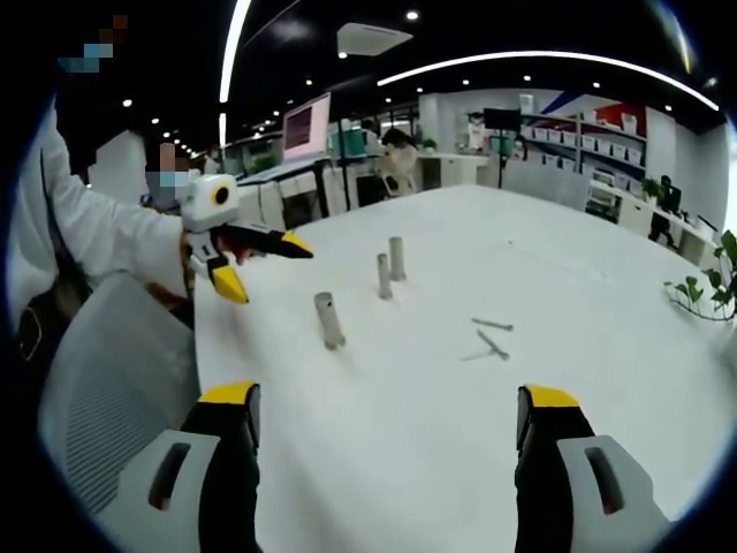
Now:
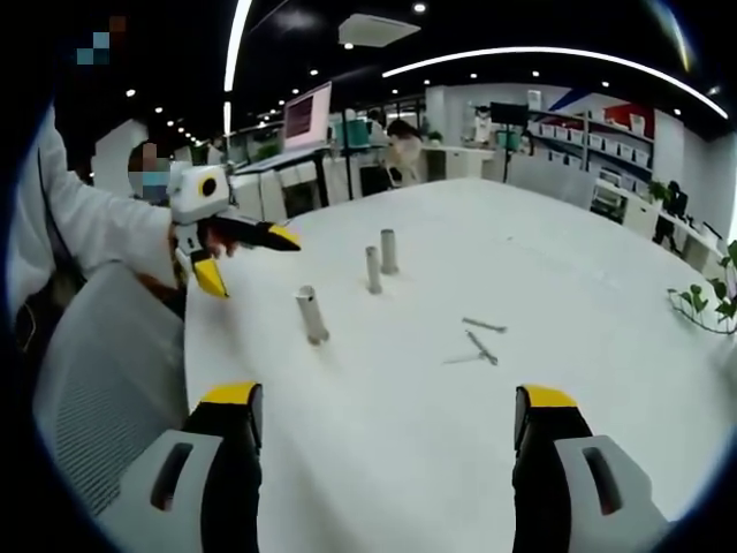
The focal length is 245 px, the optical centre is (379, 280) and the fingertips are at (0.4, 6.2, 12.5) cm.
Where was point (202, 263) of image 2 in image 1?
[220, 269]
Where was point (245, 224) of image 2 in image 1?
[257, 232]
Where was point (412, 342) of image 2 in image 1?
[426, 343]
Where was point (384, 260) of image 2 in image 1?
[392, 267]
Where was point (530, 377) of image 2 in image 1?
[535, 375]
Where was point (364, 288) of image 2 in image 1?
[375, 294]
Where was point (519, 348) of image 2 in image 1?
[526, 344]
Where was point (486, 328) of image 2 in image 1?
[494, 327]
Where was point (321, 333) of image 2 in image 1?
[338, 338]
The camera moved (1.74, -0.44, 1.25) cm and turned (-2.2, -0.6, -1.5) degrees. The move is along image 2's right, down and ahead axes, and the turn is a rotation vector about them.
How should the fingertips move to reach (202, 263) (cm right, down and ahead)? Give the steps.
Same point in image 1: (220, 269)
Lens distortion: too large to triangulate
Depth ≈ 19.3 cm
Right of the camera ≈ -17.4 cm
Down from the camera ≈ -1.7 cm
From the fingertips = (right, down, depth) − fingertips = (-17.4, -1.7, 19.3) − (0.4, 6.2, 12.5) = (-17.8, -7.9, 6.8) cm
Would the fingertips close on that exact spot? no
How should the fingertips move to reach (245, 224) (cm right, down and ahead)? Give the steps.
Same point in image 1: (257, 232)
Lens distortion: too large to triangulate
Depth ≈ 26.4 cm
Right of the camera ≈ -16.5 cm
Down from the camera ≈ -7.0 cm
From the fingertips = (right, down, depth) − fingertips = (-16.5, -7.0, 26.4) − (0.4, 6.2, 12.5) = (-16.9, -13.2, 13.9) cm
Would the fingertips close on that exact spot? no
